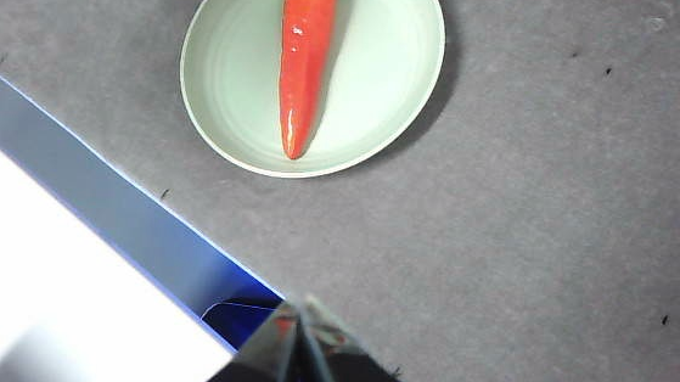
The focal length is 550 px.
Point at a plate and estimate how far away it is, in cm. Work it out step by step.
Pixel: (386, 50)
Endpoints: (184, 96), (443, 23)
Span in the image = sqrt((443 - 184)**2 + (96 - 23)**2) = 269 px
Physical span ~ 19.8 cm
Distance = focal length * physical span / span in the image = 550 * 19.8 / 269 = 40.5 cm
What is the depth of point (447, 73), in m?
0.40
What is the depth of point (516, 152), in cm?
37.3
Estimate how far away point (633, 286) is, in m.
0.34
